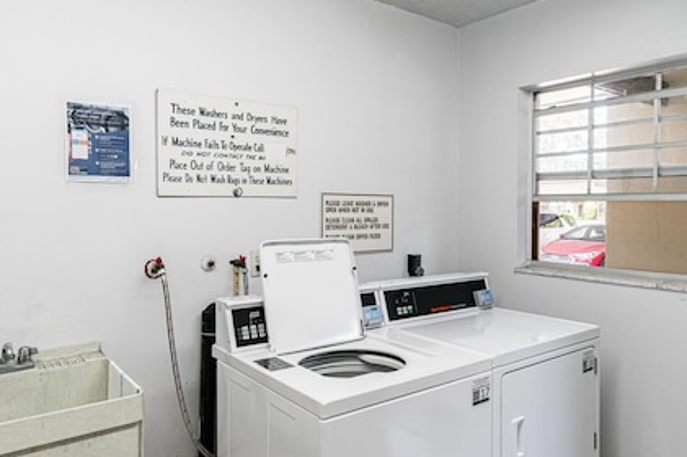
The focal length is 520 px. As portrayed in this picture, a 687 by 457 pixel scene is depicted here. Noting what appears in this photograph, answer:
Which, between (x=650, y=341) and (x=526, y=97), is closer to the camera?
(x=650, y=341)

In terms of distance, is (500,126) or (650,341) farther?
(500,126)

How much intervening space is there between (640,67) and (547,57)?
1.51 feet

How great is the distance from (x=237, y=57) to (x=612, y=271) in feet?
6.61

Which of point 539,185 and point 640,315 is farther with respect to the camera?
point 539,185

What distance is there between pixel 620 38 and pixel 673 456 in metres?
1.86

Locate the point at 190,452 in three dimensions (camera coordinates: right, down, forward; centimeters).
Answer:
(-63, 93, 223)

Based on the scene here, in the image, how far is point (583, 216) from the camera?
2617 millimetres

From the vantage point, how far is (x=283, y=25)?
2.43 m

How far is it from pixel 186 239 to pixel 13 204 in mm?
596

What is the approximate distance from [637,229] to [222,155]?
76.3 inches

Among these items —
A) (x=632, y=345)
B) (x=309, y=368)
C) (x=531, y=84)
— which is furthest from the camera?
(x=531, y=84)

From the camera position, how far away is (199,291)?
224 centimetres

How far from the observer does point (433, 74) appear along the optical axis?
2.98 m

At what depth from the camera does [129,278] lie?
208cm

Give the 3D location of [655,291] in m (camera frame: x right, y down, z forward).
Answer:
(1.37, 0.28, 2.19)

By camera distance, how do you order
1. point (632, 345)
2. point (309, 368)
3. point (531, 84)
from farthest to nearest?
point (531, 84) → point (632, 345) → point (309, 368)

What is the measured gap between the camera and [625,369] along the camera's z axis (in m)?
2.30

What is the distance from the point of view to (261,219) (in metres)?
2.39

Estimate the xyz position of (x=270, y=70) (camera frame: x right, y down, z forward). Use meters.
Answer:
(-0.33, -0.72, 2.40)

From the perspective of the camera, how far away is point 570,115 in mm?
2637

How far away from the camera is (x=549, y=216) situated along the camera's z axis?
279 cm

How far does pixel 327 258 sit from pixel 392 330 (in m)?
0.43
